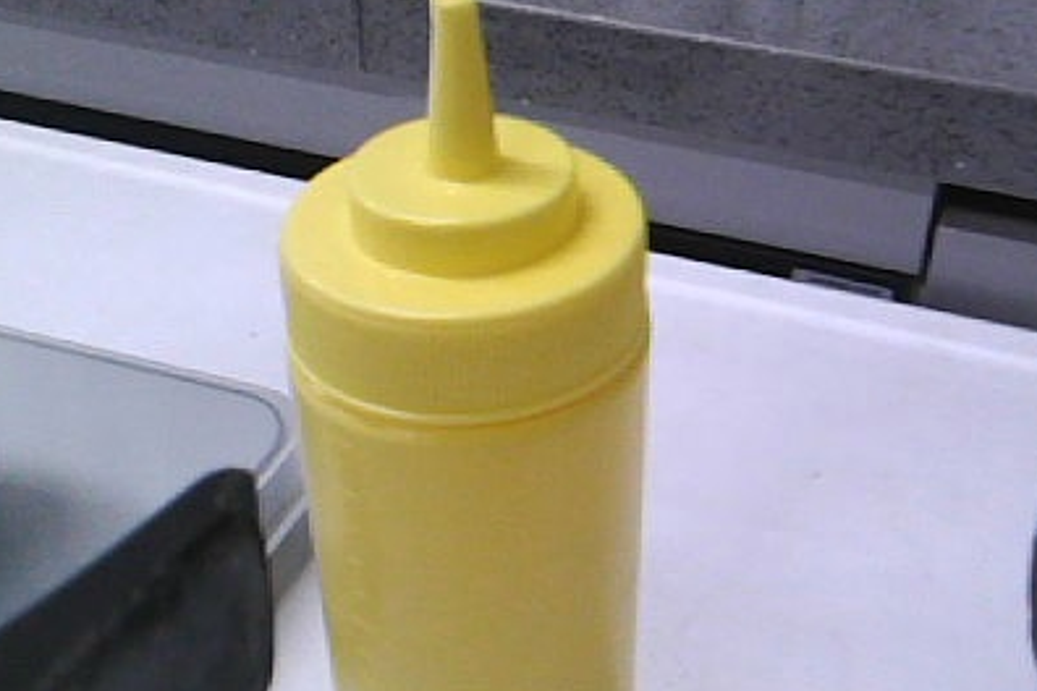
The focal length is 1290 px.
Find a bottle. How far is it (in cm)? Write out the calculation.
Pixel: (467, 252)
Opposite edges: (289, 318), (648, 318)
Size in pixels = 648 - 289 = 359 px
Real size: about 5.8 cm
Distance = focal length * real size / size in pixels = 1290 * 5.8 / 359 = 20.8 cm
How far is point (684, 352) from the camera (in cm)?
45.0
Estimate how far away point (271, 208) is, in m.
0.523
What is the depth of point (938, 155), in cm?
43.7
